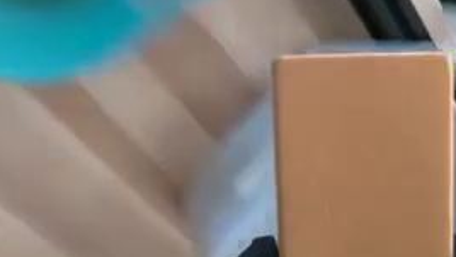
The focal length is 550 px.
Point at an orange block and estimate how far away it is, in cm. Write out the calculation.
Location: (364, 227)
Edges: (279, 232), (453, 232)
Size in the image = 453 - 279 = 174 px
Actual size ≈ 2.8 cm
Distance from the camera = focal length × actual size / size in the image = 550 × 2.8 / 174 = 8.9 cm
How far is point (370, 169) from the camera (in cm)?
8.6
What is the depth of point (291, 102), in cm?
8.5
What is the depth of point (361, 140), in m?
0.09
